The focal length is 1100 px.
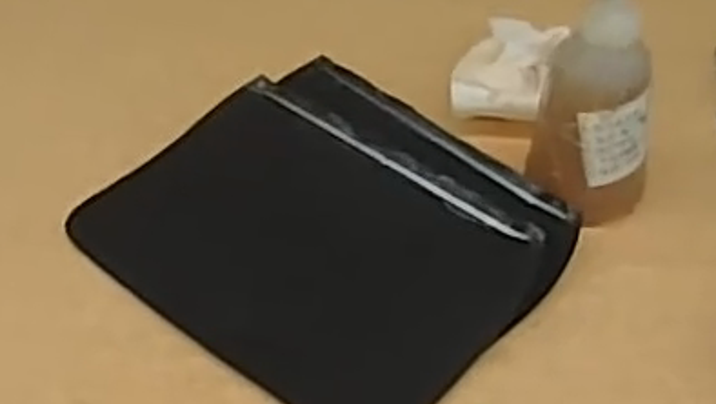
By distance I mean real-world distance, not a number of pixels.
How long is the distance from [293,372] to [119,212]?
139mm

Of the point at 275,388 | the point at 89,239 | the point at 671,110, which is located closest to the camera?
the point at 275,388

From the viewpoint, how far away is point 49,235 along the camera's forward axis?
0.594 meters

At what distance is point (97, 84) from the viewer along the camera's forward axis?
0.684 m

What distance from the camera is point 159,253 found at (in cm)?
57.2

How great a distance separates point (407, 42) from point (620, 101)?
193 mm

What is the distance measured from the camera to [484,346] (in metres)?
0.529

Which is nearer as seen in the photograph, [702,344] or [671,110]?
[702,344]

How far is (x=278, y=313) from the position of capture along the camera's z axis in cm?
54.4

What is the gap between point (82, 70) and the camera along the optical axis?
2.263 feet

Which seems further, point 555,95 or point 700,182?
point 700,182

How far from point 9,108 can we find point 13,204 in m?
0.081

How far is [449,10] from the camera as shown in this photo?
731 millimetres

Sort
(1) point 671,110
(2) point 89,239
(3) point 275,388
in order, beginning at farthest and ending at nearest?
(1) point 671,110
(2) point 89,239
(3) point 275,388

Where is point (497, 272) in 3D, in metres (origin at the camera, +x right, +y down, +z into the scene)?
(0.069, 0.035, 0.546)

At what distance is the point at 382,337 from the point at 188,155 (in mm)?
162

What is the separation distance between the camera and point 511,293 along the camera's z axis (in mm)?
540

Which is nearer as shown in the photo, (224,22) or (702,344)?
(702,344)

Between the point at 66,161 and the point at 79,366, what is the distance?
0.488 ft

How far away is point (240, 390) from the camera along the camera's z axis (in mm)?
524

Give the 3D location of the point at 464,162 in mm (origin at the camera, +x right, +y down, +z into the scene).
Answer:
(58, -21, 603)

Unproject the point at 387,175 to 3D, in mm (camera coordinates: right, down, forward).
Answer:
(16, -14, 590)

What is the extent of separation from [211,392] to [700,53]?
396 millimetres
